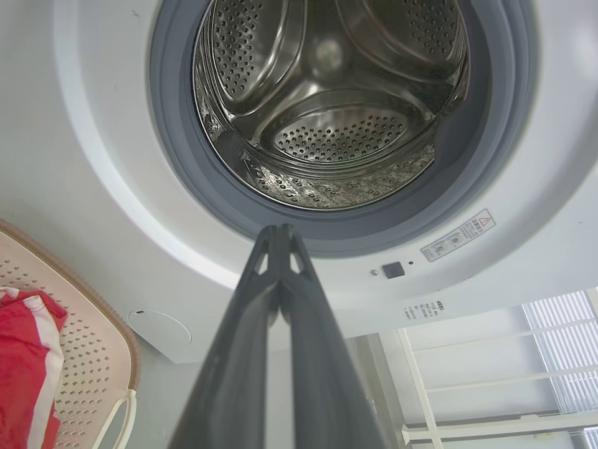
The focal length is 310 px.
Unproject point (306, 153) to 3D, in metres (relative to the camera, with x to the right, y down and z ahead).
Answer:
(0.019, -0.178, 0.762)

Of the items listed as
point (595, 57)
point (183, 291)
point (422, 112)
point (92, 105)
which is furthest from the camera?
point (422, 112)

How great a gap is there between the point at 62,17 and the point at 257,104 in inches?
18.73

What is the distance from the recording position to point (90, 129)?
12.17 inches

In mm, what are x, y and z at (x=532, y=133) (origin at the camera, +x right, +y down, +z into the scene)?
(208, -81, 273)

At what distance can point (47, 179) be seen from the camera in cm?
34.2

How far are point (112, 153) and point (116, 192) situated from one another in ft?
0.147

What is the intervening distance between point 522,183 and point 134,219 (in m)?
0.425

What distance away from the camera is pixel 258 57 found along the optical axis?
636 mm

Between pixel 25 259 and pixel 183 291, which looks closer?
pixel 25 259

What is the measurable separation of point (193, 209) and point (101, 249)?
153 mm

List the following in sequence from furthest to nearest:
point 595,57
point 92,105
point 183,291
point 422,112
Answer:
point 422,112
point 183,291
point 92,105
point 595,57

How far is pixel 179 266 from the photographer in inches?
15.85

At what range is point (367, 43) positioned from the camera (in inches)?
23.57

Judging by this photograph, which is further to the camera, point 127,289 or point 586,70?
point 127,289

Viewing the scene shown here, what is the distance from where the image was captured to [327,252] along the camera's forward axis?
38.3 cm

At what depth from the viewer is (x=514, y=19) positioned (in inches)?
8.90

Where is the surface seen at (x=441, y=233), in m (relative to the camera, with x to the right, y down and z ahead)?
(0.160, 0.010, 0.351)

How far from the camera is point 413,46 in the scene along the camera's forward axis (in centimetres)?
57.9

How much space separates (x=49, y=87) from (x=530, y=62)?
1.395 ft

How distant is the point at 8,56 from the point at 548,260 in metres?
0.577

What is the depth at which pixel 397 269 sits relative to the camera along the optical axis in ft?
1.282
